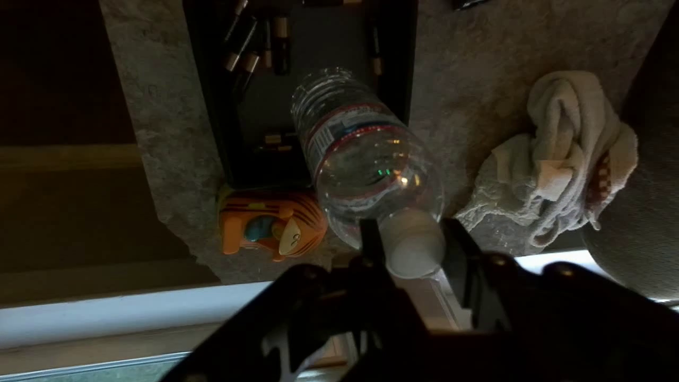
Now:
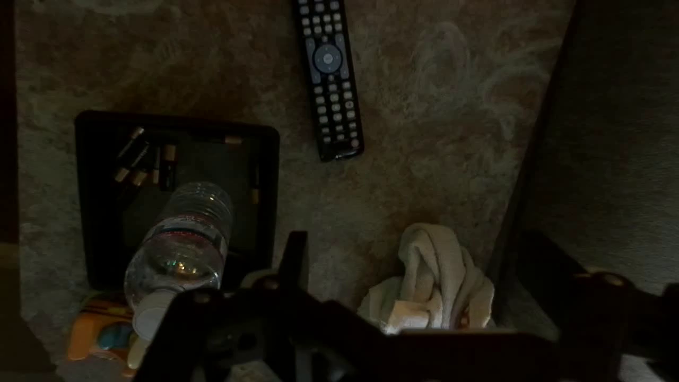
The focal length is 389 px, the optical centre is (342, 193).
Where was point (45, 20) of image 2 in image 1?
out of view
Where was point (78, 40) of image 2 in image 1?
out of view
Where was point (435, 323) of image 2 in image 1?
[578, 180]
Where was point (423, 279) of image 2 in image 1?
[563, 134]
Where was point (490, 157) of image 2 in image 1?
out of view
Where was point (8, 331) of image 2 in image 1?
[122, 228]
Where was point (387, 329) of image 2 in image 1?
[536, 191]
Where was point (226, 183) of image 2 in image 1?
[343, 55]
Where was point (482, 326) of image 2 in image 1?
[626, 175]
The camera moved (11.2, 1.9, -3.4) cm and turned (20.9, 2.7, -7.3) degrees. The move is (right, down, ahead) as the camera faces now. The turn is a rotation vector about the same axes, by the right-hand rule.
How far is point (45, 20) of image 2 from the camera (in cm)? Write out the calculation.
Same point in image 1: out of view, so can't triangulate
Depth ≈ 34.3 cm
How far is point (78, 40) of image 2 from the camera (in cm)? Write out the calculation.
Same point in image 1: out of view, so can't triangulate
Depth ≈ 35.2 cm
